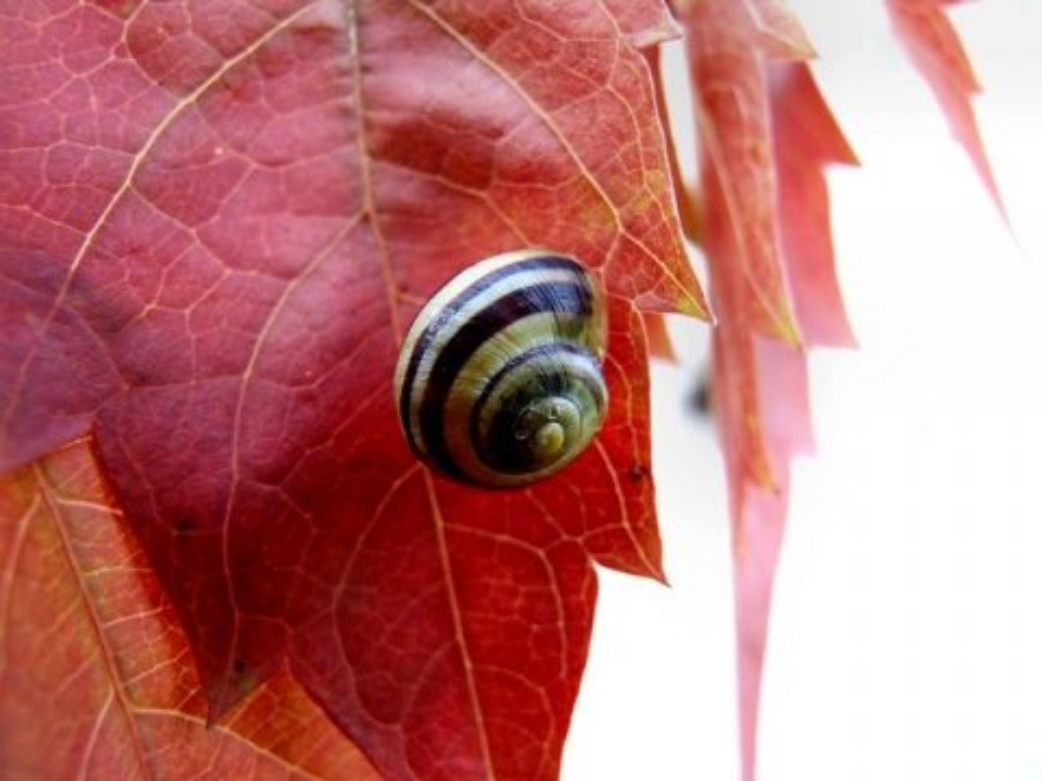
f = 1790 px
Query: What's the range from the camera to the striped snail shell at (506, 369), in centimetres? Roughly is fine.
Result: about 14 centimetres
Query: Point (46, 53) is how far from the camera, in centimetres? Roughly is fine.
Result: about 12 centimetres
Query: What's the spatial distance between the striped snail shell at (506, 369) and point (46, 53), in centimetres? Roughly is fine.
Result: about 4 centimetres
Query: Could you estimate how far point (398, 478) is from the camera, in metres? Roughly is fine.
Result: about 0.14 metres
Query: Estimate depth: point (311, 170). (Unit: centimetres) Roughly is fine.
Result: about 13 centimetres
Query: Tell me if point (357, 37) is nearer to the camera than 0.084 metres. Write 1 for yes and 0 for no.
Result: 0
